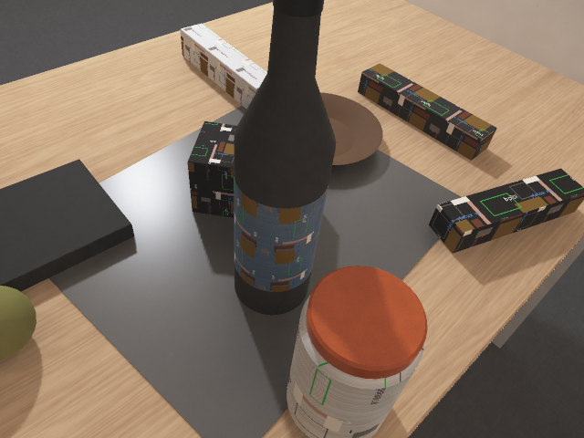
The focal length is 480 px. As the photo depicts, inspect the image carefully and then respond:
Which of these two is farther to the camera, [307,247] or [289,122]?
[307,247]

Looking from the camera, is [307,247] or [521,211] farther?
[521,211]

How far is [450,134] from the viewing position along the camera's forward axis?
2.178ft

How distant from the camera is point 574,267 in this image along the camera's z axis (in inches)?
58.96

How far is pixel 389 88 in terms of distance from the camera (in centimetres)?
70.3

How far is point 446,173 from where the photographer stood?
636mm

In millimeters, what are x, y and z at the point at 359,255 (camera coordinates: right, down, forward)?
(74, 40, 527)

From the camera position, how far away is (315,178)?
34.5 cm

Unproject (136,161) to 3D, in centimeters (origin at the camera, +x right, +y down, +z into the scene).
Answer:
(-19.5, -7.1, 60.0)

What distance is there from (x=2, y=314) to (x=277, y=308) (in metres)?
0.23

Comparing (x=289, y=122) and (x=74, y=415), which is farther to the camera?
(x=74, y=415)

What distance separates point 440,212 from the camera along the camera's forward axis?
54.1 centimetres

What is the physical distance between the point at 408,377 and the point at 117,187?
0.40 meters

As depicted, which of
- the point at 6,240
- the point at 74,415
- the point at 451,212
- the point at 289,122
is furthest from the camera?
the point at 451,212

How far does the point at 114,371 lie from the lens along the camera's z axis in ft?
1.36

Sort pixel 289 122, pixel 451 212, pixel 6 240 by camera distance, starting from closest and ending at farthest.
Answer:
pixel 289 122 < pixel 6 240 < pixel 451 212

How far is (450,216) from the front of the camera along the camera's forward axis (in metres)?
0.53

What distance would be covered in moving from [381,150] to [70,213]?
1.306 feet

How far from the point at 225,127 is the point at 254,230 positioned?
196mm

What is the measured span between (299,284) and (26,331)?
0.769ft

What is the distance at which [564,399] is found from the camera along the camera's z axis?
1.20 m

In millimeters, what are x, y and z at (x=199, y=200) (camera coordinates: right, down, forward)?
(-103, -21, 533)

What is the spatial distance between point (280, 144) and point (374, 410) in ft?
0.63
